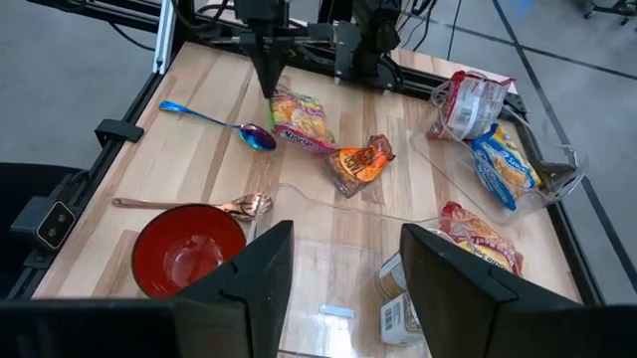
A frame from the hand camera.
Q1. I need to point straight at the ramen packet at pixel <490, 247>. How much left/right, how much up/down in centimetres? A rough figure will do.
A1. right 23; down 19

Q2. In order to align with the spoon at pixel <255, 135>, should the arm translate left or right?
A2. left

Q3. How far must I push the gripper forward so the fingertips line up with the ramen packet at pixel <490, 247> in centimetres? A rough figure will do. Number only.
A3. 30

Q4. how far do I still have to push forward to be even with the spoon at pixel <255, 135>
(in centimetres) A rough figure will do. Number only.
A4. 41

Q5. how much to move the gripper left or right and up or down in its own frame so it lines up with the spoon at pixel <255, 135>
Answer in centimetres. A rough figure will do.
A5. left 11; down 6

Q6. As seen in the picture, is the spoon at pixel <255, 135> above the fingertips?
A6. yes

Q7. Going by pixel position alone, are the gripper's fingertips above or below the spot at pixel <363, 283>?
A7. above

